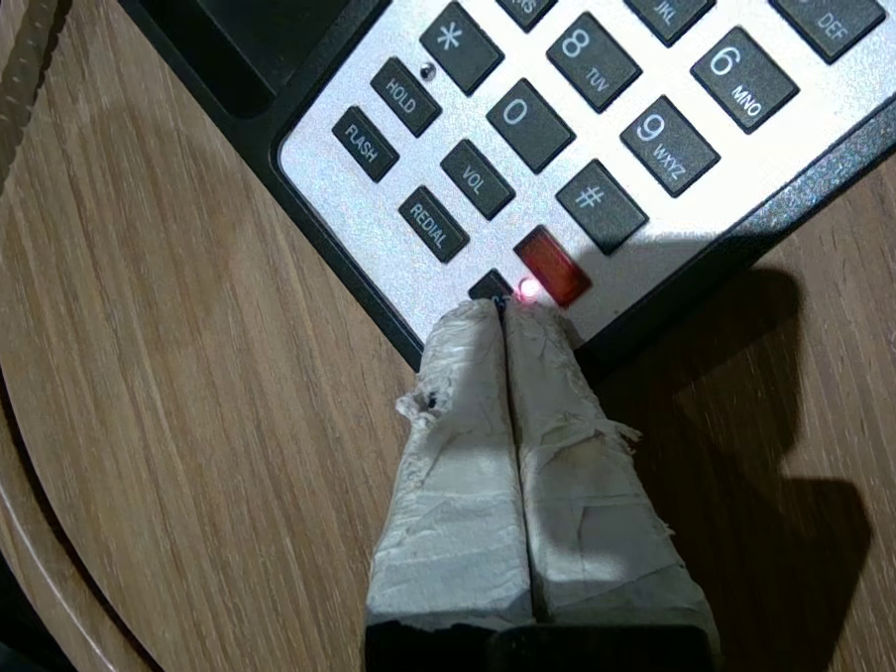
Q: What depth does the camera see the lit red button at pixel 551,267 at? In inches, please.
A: Approximately 4.8 inches
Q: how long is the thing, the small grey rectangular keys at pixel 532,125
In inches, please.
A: Approximately 0.6 inches
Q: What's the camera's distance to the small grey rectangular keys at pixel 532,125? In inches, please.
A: Approximately 4.6 inches
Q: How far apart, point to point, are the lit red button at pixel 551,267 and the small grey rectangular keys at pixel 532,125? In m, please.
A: Approximately 0.026 meters
